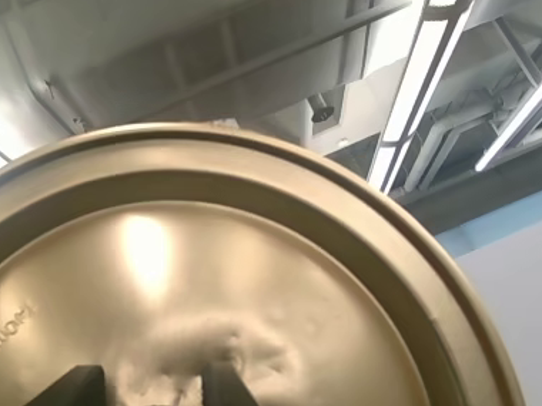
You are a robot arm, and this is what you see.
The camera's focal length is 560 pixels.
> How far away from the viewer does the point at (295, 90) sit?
2.75 m
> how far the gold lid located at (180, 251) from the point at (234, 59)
2.25 m
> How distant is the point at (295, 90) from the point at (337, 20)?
0.47 m
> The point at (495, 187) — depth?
5.81 m
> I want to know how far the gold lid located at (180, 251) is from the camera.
0.15 m
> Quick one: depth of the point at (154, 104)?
2.37 m
